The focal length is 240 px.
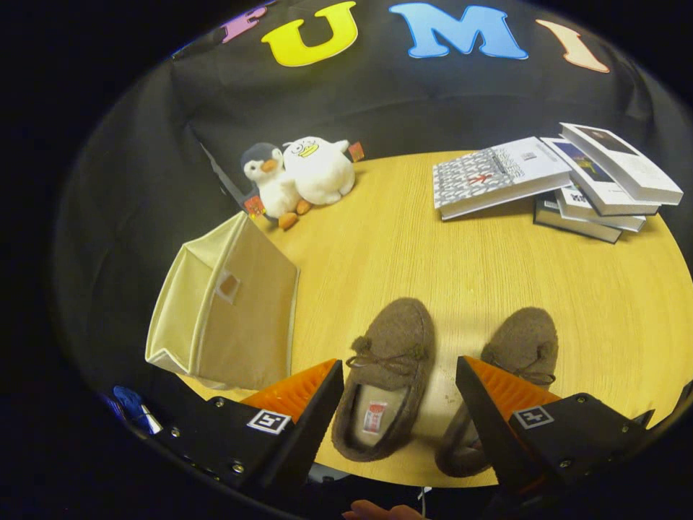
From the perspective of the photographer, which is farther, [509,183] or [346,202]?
[346,202]

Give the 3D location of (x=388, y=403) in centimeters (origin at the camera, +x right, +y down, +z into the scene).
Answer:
(3.6, 17.7, 20.9)

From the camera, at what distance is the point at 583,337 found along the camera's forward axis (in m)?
0.167

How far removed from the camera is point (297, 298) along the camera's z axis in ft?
1.397

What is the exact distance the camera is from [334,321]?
0.361 m

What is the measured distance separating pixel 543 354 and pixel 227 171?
1261 mm

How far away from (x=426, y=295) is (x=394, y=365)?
5.28 inches

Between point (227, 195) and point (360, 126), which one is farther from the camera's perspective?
point (227, 195)

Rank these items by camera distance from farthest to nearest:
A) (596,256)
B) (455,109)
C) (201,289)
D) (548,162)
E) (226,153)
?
(226,153) → (455,109) → (201,289) → (548,162) → (596,256)

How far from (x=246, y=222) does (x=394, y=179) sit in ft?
1.229

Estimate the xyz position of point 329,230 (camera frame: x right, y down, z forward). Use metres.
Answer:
(-0.038, -0.074, 0.510)

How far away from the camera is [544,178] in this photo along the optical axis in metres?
0.247

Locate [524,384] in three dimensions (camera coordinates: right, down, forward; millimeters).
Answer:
(84, 72, 77)

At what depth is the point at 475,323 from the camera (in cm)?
26.3

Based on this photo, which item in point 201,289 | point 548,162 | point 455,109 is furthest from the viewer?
point 455,109

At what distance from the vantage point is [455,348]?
25.5 centimetres

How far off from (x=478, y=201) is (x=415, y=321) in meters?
0.245

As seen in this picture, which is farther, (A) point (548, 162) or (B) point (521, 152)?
(B) point (521, 152)

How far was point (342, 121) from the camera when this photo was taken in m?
0.646

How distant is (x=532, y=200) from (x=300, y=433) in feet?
1.650

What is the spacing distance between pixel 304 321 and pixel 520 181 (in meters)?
0.439

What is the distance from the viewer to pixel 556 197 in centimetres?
26.3

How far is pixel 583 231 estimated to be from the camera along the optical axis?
24.1 centimetres
